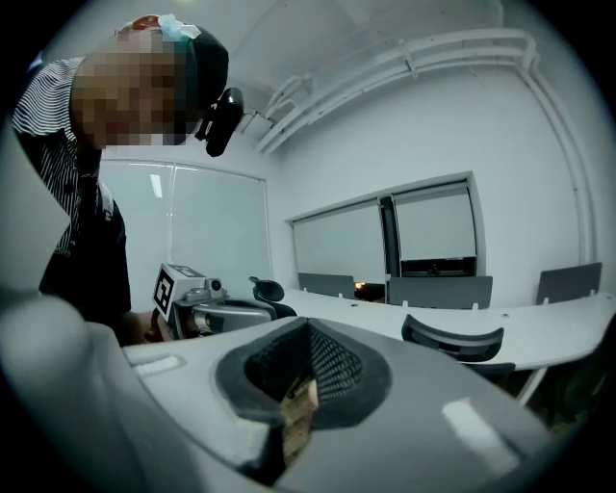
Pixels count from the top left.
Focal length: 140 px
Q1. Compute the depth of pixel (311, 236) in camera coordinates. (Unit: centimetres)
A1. The depth is 195.4 centimetres.

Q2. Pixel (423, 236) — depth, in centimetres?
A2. Maybe 112.2 centimetres.

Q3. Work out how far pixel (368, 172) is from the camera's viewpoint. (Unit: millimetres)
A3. Depth: 1266 millimetres.

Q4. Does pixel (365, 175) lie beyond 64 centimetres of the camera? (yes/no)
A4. Yes.

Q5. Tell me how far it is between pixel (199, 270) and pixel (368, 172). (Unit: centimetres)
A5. Around 196.1 centimetres.

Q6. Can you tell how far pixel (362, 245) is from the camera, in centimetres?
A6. About 148.1 centimetres.

